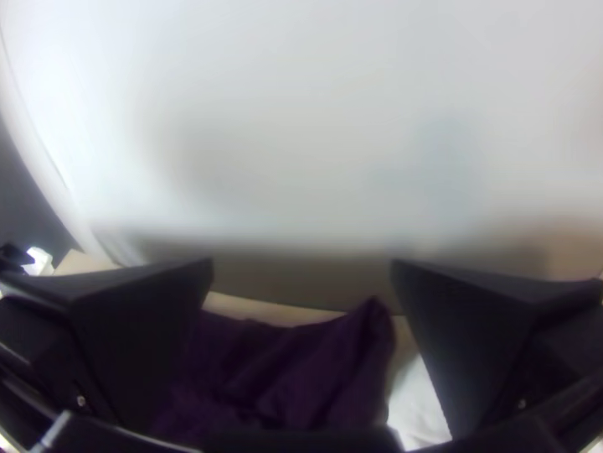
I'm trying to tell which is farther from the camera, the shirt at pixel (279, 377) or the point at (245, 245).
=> The point at (245, 245).
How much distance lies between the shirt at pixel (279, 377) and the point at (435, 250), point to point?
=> 14.9 in.
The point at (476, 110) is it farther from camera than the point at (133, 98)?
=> No.
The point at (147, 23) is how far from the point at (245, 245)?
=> 21.0 in.
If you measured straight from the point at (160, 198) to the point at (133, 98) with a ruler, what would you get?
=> 11.0 in.
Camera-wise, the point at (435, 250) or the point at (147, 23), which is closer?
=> The point at (147, 23).
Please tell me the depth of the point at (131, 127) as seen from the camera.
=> 21.2 in.
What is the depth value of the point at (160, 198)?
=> 27.0 in.
